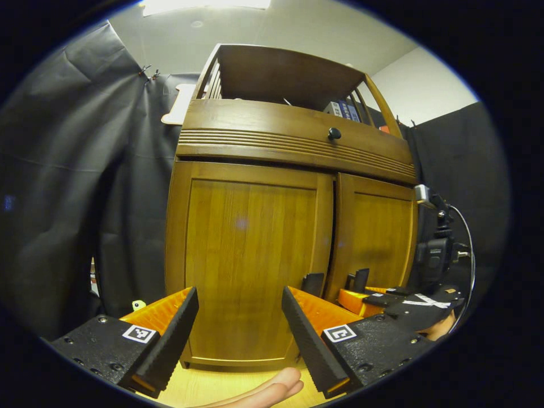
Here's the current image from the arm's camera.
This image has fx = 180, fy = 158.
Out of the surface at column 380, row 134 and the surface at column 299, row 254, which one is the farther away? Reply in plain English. That would be the surface at column 380, row 134.
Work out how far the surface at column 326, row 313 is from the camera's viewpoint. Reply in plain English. About 9.8 cm from the camera.
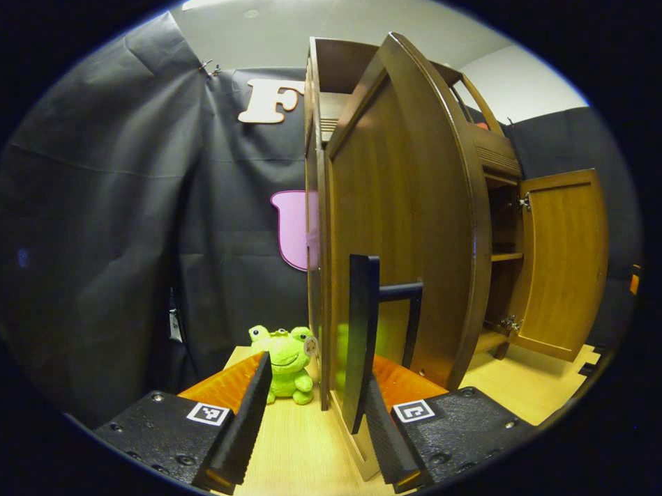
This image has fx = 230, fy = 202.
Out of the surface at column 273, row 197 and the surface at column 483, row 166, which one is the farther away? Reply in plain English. That would be the surface at column 273, row 197.
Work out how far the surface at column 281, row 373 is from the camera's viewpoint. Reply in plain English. About 39.2 cm from the camera.
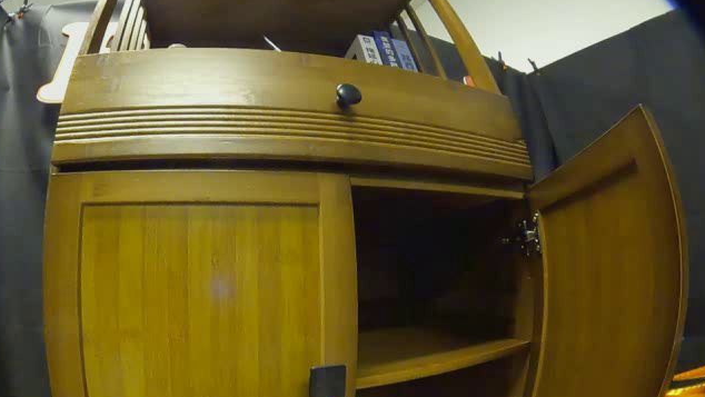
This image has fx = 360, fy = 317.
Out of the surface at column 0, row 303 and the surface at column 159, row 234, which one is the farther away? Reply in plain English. That would be the surface at column 0, row 303.
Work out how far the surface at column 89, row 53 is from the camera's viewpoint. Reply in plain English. About 28.6 cm from the camera.
